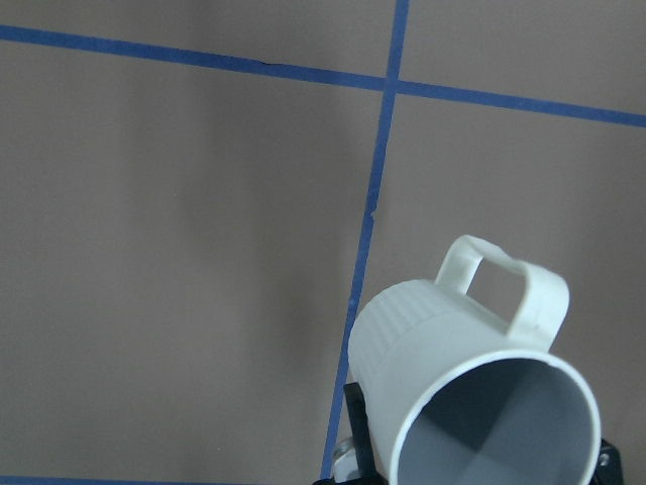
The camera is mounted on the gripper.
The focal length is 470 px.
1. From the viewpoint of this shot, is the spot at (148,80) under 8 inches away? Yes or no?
No
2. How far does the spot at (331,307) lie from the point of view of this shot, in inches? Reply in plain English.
The range from the camera to the spot at (331,307) is 16.3 inches.
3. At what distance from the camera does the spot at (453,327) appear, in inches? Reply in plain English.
In this image, the depth of the spot at (453,327) is roughly 7.0 inches.
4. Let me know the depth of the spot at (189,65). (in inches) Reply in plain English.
The distance between the camera and the spot at (189,65) comes out to 13.7 inches.
